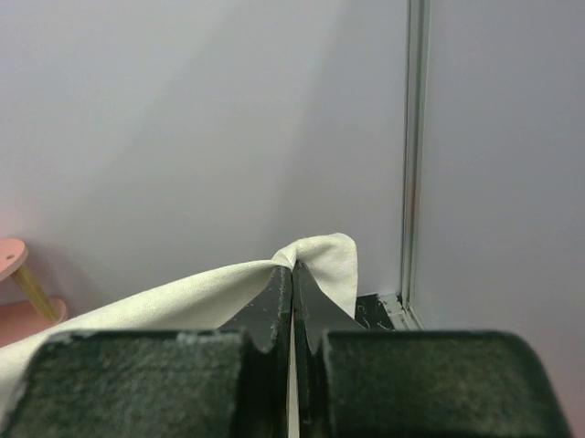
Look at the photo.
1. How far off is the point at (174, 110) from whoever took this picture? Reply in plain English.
About 64.4 centimetres.
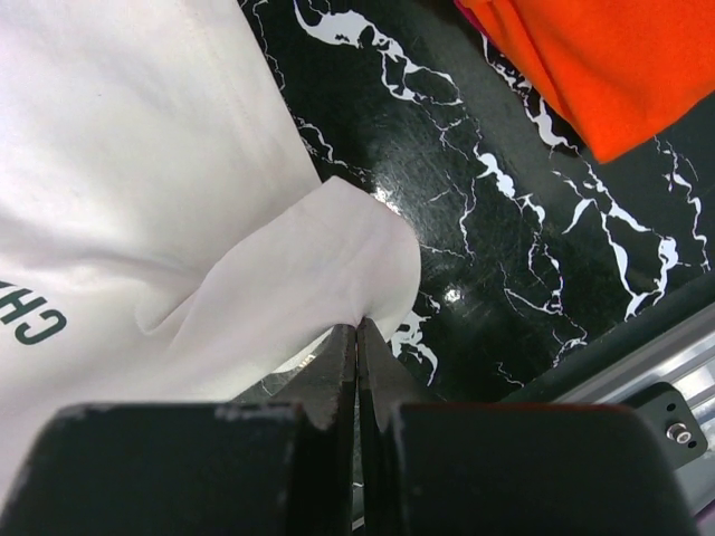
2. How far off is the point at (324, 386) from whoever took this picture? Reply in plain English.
About 8.8 centimetres.
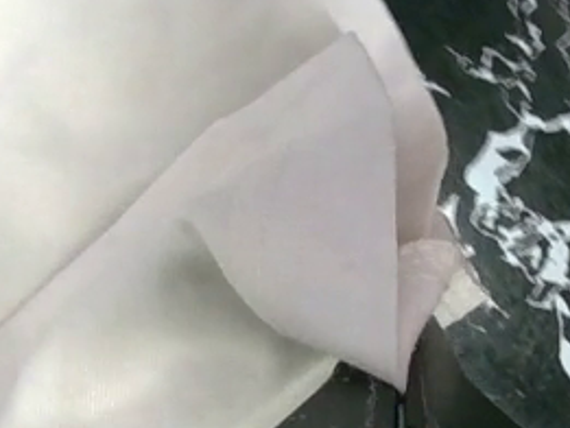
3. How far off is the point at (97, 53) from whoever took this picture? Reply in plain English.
About 22.9 centimetres.
